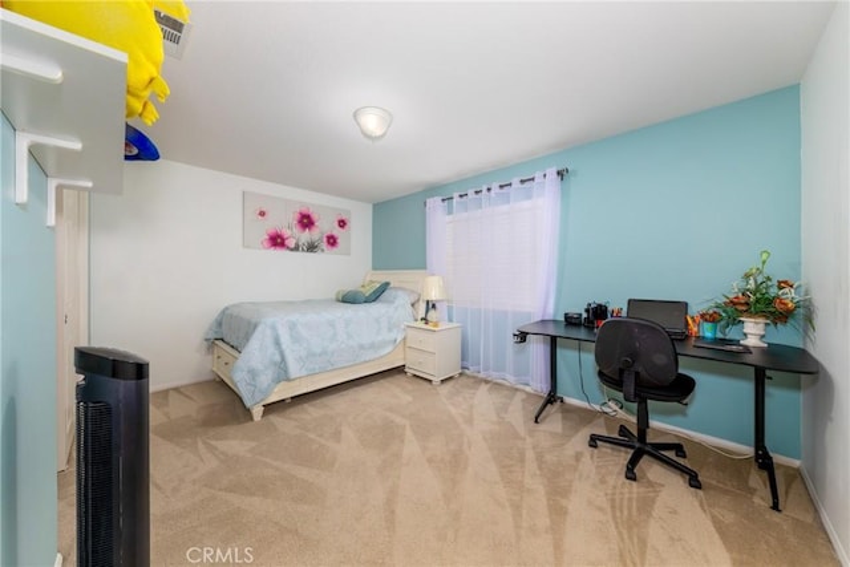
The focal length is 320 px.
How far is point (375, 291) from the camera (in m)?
3.88
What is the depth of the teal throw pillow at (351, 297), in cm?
381.2
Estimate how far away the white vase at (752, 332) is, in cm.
190.7
